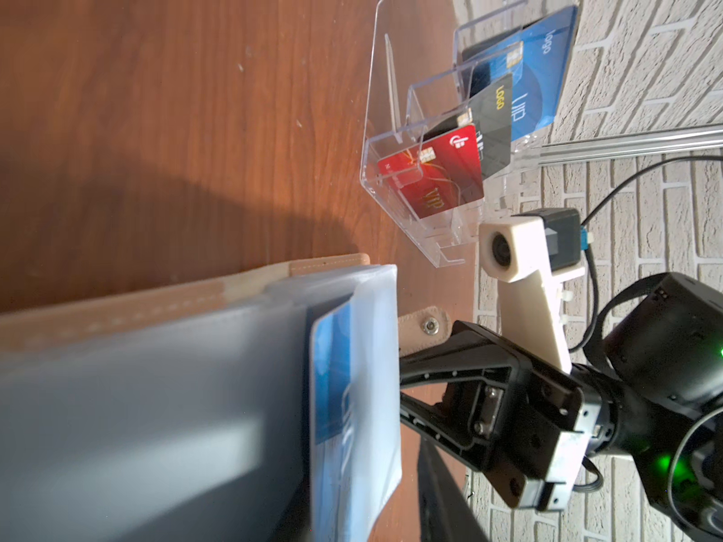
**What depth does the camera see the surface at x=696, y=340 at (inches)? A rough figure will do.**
6 inches.

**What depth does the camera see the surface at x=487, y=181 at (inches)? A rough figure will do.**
9 inches.

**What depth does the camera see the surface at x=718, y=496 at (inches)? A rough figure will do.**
6 inches.

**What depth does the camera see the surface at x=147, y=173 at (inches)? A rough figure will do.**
3 inches.

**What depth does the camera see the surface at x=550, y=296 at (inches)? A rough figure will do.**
7 inches.

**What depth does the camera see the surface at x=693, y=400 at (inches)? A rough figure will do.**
6 inches.

